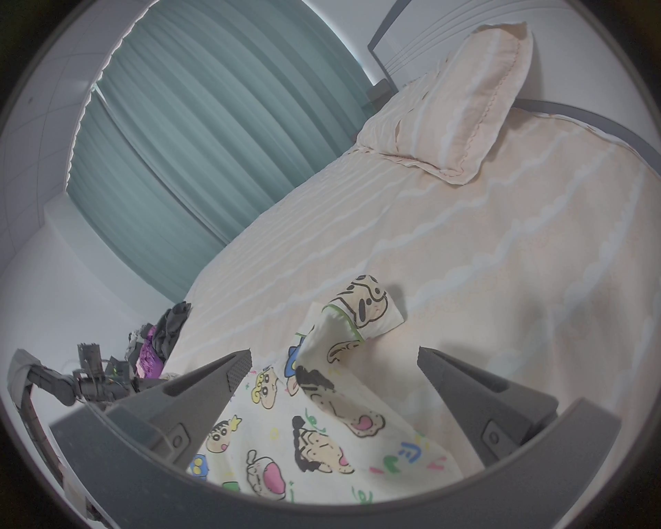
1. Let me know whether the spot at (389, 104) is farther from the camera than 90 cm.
no
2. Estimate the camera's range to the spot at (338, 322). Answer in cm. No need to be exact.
12 cm
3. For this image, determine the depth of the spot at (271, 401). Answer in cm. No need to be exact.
15 cm
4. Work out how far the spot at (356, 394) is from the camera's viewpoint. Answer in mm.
97 mm
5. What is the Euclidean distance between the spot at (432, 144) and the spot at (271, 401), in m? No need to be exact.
0.42 m
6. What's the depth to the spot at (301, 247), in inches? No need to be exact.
14 in
